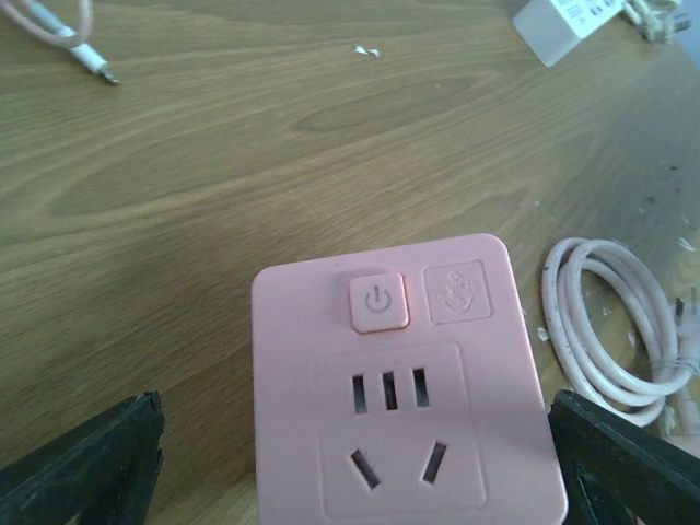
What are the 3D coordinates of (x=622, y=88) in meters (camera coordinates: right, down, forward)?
(0.271, -0.177, 0.419)

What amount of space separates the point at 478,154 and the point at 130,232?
0.19m

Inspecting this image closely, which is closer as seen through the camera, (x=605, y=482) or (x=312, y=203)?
(x=605, y=482)

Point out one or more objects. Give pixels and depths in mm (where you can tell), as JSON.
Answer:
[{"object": "plug", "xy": [399, 406], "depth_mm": 78}, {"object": "coiled cable", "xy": [613, 329]}]

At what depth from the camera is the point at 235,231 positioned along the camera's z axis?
0.15m

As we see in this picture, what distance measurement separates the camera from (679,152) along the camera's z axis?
439mm

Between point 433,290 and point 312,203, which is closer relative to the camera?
point 433,290

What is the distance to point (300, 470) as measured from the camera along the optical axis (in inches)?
3.01

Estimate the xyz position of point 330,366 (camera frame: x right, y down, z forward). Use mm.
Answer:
(-3, 19, 82)

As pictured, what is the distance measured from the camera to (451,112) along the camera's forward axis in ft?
0.82

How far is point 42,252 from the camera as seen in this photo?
0.12 meters

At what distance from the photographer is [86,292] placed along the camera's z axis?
0.402 ft

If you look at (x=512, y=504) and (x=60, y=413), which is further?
(x=60, y=413)

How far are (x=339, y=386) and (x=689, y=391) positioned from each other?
292 mm

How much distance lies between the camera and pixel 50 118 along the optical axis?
0.13m

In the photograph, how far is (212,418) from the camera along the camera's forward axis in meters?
0.13

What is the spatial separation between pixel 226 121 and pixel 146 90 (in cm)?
3.0

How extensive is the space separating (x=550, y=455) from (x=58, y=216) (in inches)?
5.53
